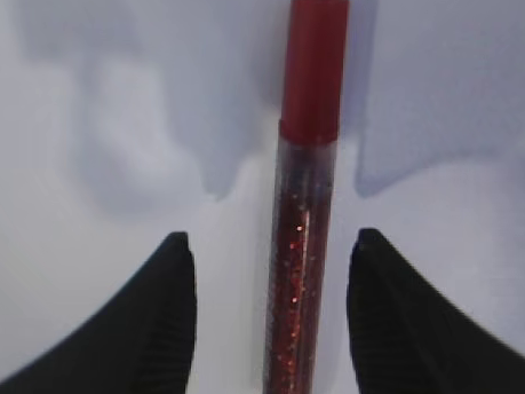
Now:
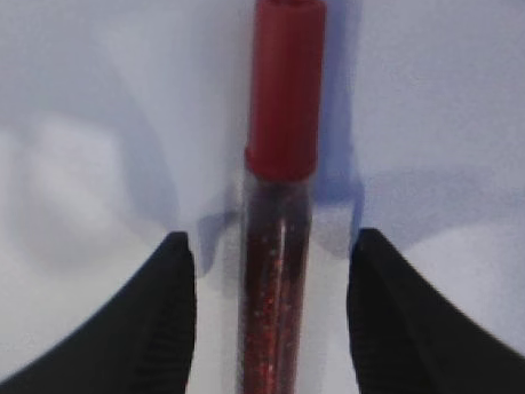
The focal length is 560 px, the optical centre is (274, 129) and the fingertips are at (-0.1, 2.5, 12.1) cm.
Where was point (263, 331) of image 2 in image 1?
[291, 280]
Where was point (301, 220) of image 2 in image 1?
[325, 180]
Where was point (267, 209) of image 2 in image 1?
[297, 169]
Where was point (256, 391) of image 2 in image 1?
[284, 337]
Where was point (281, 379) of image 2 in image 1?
[306, 326]
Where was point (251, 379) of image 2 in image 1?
[279, 326]
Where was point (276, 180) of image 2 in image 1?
[304, 145]
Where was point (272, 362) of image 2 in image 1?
[299, 309]
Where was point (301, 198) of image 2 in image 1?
[326, 161]
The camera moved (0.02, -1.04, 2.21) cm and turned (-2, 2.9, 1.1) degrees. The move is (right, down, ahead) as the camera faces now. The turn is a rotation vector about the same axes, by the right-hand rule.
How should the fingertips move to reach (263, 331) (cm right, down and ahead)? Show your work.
In image 1: (291, 280)
Lens distortion: small
With the camera's turn undone = (291, 280) rotated by (2, -2.9, -1.1) degrees = (265, 259)
Shift in y = 259 − 331 = -72 px
Pixels from centre = 259 − 129 = 130 px
Depth = (focal length × move down − pixels from centre × move ahead) / shift = (560 × (-1.04) − 130 × 2.21) / (-72) = (-582.4 − 287.3) / (-72) = -869.7 / (-72) = 12.1 cm
Right of the camera = (x − centre x) × depth / focal length = (263 − 274) × 12.1 / 560 = -0.2 cm
Down from the camera = (y − centre y) × depth / focal length = (331 − 129) × 12.1 / 560 = 4.4 cm
From the fingertips = (right, down, depth) − fingertips = (-0.2, 4.4, 12.1) − (-0.1, 2.5, 12.1) = (-0.1, 1.9, 0.0) cm
Between the fingers? maybe
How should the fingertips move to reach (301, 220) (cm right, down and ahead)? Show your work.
In image 1: (325, 180)
Lens distortion: small
With the camera's turn undone = (325, 180) rotated by (2, -2.9, -1.1) degrees = (297, 159)
Shift in y = 159 − 220 = -61 px
Pixels from centre = 159 − 129 = 30 px
Depth = (focal length × move down − pixels from centre × move ahead) / shift = (560 × (-1.04) − 30 × 2.21) / (-61) = (-582.4 − 66.3) / (-61) = -648.7 / (-61) = 10.6 cm
Right of the camera = (x − centre x) × depth / focal length = (301 − 274) × 10.6 / 560 = 0.5 cm
Down from the camera = (y − centre y) × depth / focal length = (220 − 129) × 10.6 / 560 = 1.7 cm
From the fingertips = (right, down, depth) − fingertips = (0.5, 1.7, 10.6) − (-0.1, 2.5, 12.1) = (0.6, -0.8, -1.5) cm
Between the fingers? maybe
